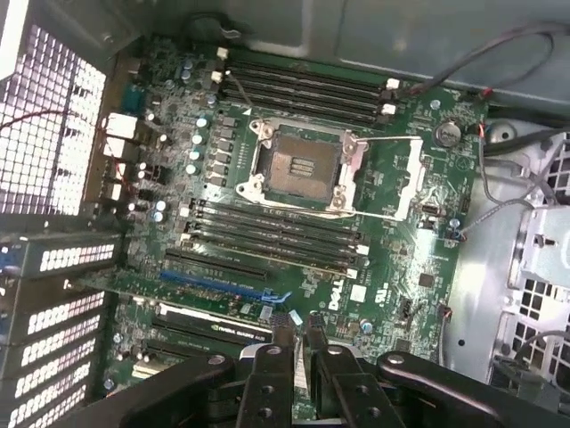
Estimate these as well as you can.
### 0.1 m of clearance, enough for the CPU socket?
yes

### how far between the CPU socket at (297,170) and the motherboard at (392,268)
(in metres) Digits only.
0.115

